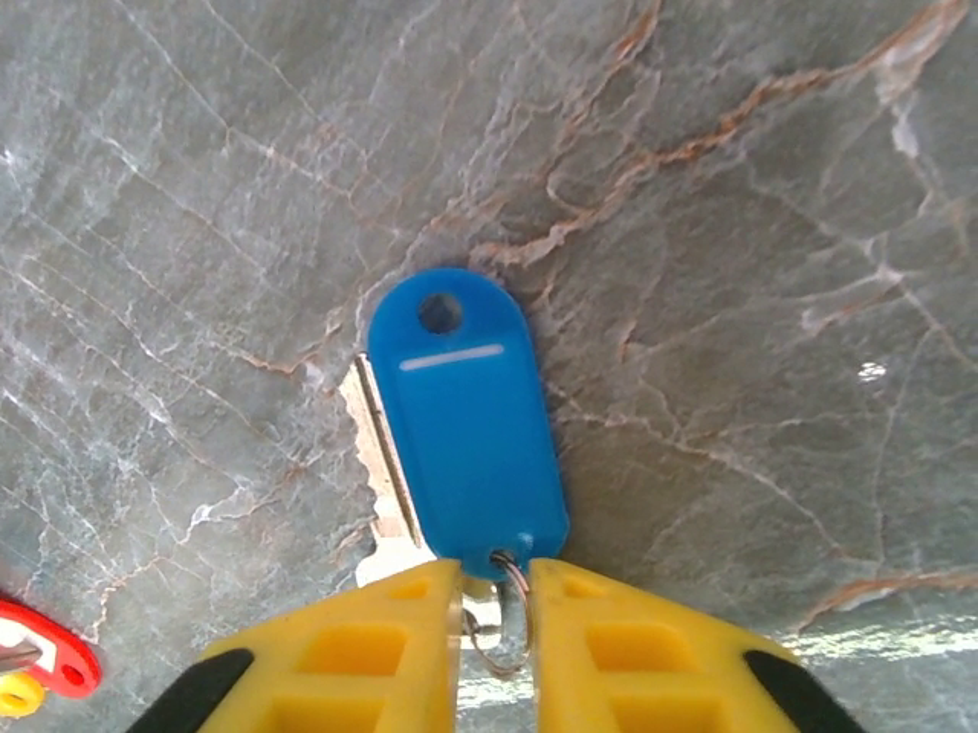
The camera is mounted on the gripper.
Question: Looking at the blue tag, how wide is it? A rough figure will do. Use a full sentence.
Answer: The physical width of the blue tag comes out to 23 millimeters.

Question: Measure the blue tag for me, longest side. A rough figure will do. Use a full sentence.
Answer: The physical length of the blue tag comes to roughly 43 millimeters.

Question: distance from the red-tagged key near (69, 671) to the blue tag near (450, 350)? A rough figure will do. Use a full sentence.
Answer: Measured in 3D, the distance from the red-tagged key near (69, 671) to the blue tag near (450, 350) is 145 millimeters.

